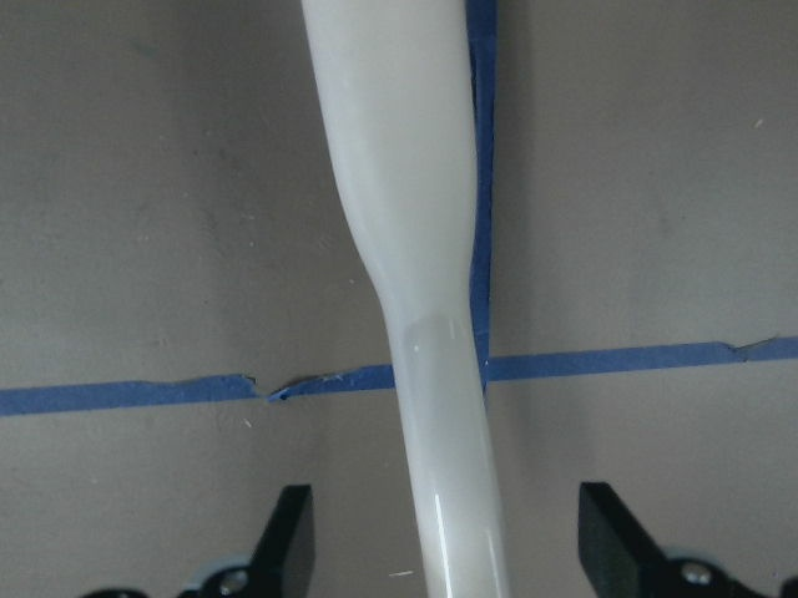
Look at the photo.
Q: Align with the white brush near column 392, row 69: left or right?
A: Left, that's it.
